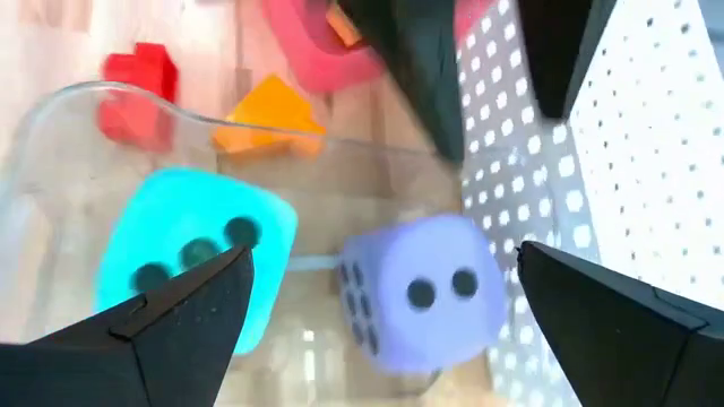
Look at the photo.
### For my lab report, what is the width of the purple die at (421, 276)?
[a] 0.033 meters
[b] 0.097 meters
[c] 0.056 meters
[b]

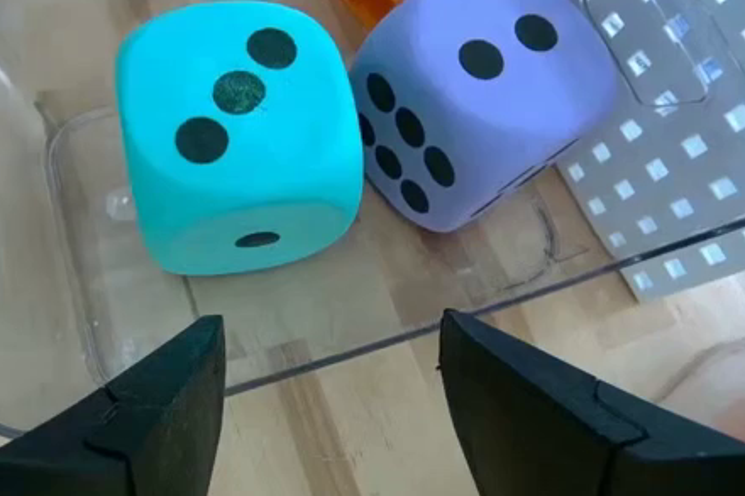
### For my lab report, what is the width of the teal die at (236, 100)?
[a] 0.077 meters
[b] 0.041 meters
[a]

